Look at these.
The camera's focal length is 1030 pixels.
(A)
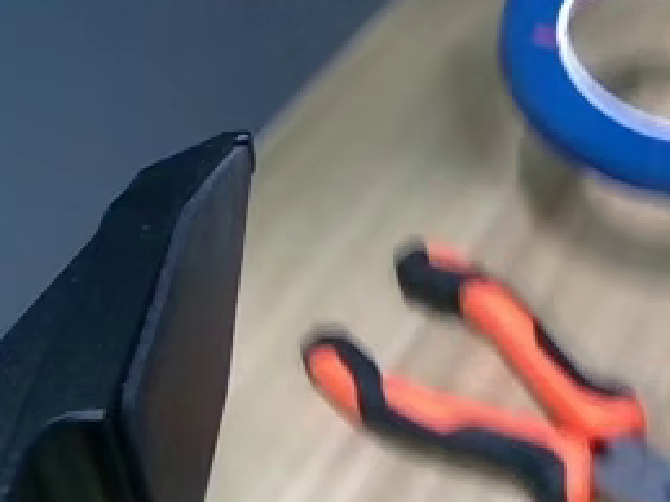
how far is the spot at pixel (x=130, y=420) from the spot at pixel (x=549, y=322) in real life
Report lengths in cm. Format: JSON {"answer_cm": 27.7}
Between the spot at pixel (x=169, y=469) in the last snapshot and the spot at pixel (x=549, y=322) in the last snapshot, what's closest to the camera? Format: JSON {"answer": "spot at pixel (x=169, y=469) in the last snapshot"}
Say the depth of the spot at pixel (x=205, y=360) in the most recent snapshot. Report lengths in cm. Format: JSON {"answer_cm": 11.1}
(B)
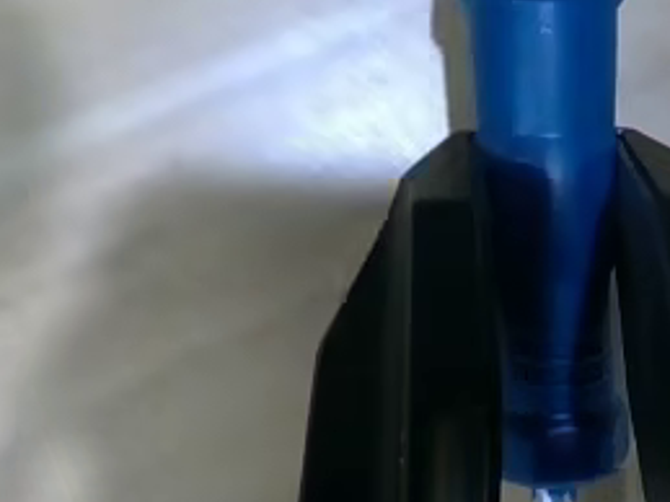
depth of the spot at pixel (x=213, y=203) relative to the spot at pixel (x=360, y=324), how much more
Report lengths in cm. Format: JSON {"answer_cm": 5.3}
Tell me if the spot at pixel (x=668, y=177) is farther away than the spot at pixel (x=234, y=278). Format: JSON {"answer": false}
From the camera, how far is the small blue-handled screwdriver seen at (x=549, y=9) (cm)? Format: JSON {"answer_cm": 11.1}
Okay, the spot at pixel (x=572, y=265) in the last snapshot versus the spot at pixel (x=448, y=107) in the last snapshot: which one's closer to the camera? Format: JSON {"answer": "spot at pixel (x=572, y=265) in the last snapshot"}
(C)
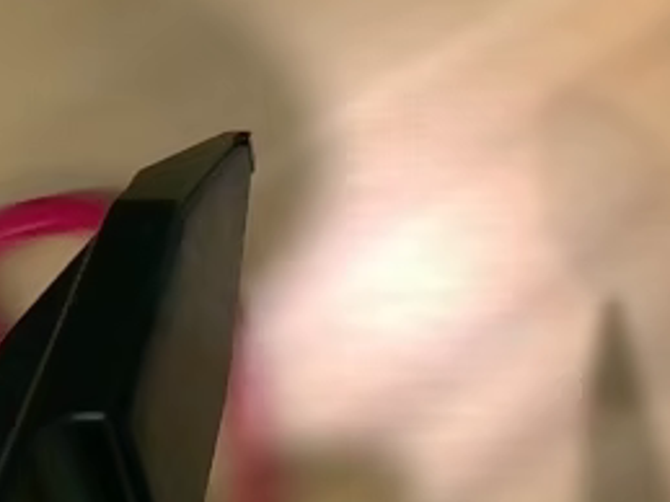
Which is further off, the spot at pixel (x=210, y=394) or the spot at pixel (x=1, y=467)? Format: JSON {"answer": "spot at pixel (x=210, y=394)"}
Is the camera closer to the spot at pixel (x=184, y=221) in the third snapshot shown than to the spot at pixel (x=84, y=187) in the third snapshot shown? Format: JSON {"answer": true}
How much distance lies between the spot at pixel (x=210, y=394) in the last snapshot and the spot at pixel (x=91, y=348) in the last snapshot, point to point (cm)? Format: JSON {"answer_cm": 2.2}
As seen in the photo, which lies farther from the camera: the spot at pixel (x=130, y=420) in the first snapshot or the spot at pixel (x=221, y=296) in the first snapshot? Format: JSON {"answer": "spot at pixel (x=221, y=296) in the first snapshot"}
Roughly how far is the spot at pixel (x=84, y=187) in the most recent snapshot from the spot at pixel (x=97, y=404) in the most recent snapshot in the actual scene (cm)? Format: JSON {"answer_cm": 14.9}
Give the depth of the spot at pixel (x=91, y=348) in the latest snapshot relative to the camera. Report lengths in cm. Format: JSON {"answer_cm": 9.0}
